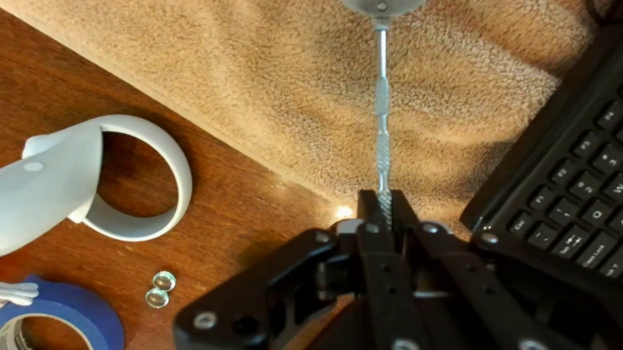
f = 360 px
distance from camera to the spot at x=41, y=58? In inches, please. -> Close to 9.7 inches.
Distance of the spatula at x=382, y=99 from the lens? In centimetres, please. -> That's 17.4 centimetres.
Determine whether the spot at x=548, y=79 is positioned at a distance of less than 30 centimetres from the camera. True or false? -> true
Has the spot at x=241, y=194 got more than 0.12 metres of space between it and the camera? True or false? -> true
